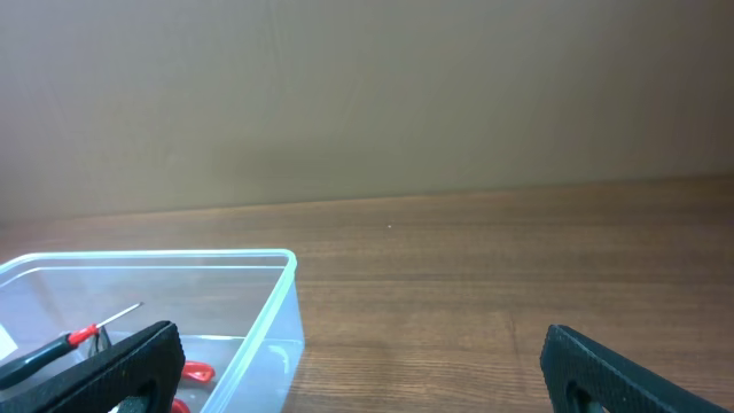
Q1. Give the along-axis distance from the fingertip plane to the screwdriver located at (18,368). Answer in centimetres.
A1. Roughly 17.1 cm ahead of the tips.

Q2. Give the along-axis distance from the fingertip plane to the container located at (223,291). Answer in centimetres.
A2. Roughly 21.3 cm ahead of the tips.

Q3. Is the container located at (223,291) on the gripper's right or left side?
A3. Left for the container located at (223,291).

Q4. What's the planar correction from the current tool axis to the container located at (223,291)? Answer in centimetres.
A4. It's 13.5 cm left and 14.9 cm down in the gripper's frame.

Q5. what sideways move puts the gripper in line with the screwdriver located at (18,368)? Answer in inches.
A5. Best guess: 12.4 in left.

